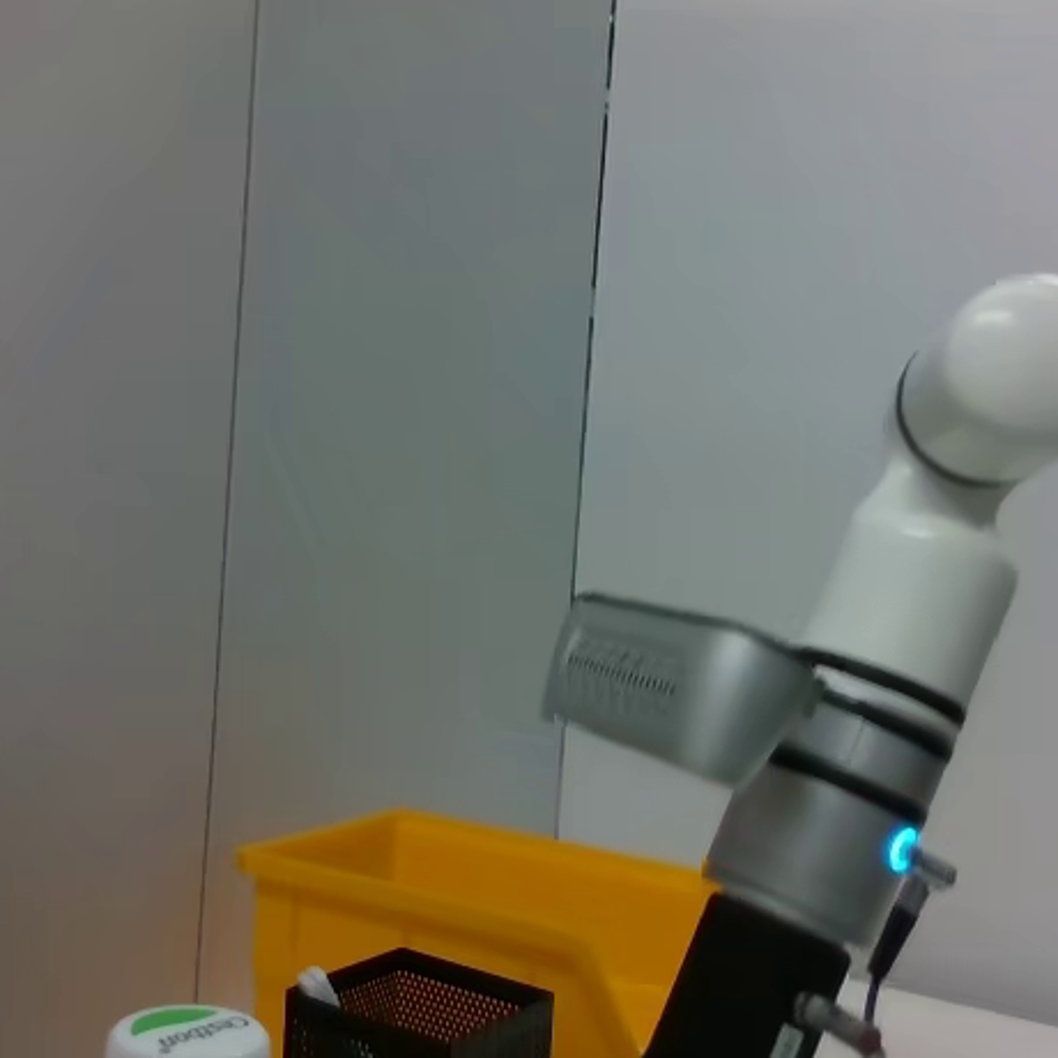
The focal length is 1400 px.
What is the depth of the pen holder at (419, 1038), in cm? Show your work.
Actual size ~ 9.9 cm
Edges: (284, 1022), (553, 1022)
Size in pixels = 553 - 284 = 269 px
Depth = focal length * actual size / size in pixels = 1400 * 9.9 / 269 = 51.5 cm
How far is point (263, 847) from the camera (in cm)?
67.3
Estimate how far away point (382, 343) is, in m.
0.822
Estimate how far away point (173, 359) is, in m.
0.675
